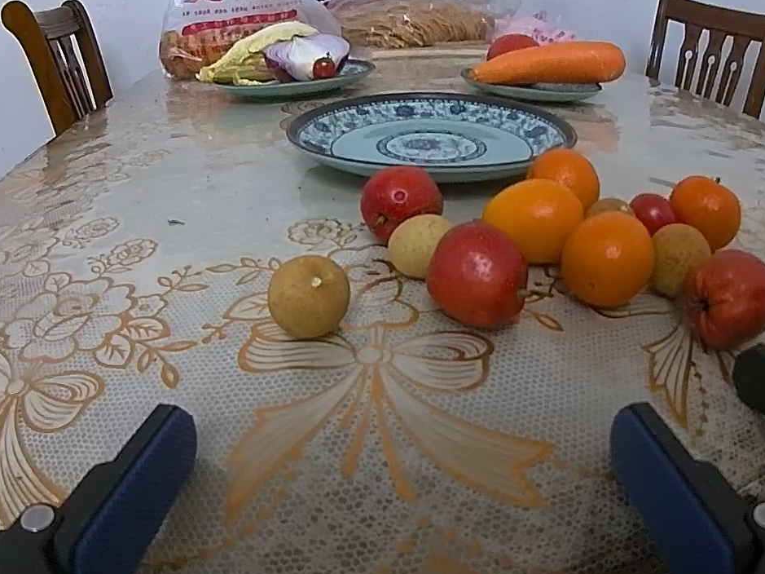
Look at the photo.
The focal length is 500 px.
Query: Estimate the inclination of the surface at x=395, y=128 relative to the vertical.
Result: 85°
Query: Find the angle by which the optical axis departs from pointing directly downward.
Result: 57°
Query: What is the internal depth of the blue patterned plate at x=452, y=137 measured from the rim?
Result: 15 millimeters
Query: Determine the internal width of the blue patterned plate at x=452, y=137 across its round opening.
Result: 162 millimeters
